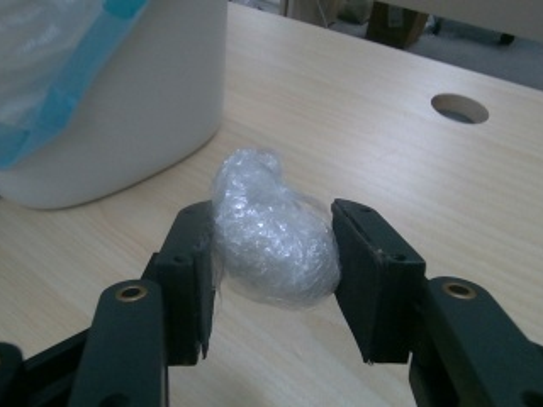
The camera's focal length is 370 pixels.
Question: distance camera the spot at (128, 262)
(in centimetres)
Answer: 20.3 centimetres

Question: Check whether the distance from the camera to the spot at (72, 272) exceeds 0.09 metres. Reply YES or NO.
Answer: YES

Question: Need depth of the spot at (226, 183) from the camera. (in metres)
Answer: 0.114 metres

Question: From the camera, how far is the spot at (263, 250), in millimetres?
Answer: 92 millimetres

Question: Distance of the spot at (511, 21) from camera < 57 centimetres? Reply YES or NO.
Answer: NO

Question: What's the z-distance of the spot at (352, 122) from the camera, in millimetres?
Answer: 312 millimetres

